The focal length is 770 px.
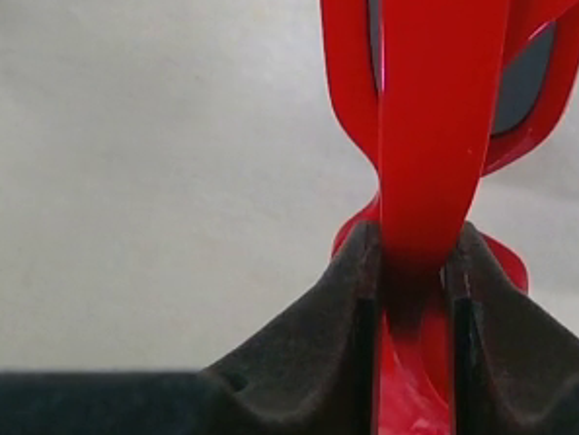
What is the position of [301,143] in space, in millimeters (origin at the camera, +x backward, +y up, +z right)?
(-252, 24, 4)

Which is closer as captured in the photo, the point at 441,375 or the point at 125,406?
the point at 125,406

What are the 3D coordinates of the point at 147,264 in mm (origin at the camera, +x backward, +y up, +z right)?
(-303, -17, -52)

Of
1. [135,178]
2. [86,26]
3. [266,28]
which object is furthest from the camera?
[135,178]

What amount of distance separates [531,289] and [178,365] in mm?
150

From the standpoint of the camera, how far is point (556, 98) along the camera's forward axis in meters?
0.125

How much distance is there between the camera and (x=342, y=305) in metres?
0.101

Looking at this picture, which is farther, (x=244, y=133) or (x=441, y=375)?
(x=244, y=133)

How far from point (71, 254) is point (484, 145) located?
0.232 m

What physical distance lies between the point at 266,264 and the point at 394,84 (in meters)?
0.179

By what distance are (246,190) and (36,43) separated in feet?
0.277

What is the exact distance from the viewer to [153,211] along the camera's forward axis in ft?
0.946

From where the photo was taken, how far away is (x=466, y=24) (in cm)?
10.2

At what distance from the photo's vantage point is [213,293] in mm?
299

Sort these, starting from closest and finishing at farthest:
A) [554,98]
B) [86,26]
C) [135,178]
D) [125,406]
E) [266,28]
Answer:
[125,406] < [554,98] < [266,28] < [86,26] < [135,178]

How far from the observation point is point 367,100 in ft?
0.418

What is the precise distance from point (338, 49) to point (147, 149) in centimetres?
16.0

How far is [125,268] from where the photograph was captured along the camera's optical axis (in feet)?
1.010

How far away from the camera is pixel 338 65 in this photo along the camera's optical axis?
12.6cm

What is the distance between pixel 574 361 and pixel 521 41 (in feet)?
0.164

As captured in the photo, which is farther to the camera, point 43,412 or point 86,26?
point 86,26

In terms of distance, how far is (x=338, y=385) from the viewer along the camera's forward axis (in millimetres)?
75

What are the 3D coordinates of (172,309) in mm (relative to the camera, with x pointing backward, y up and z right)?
(-311, -35, -44)
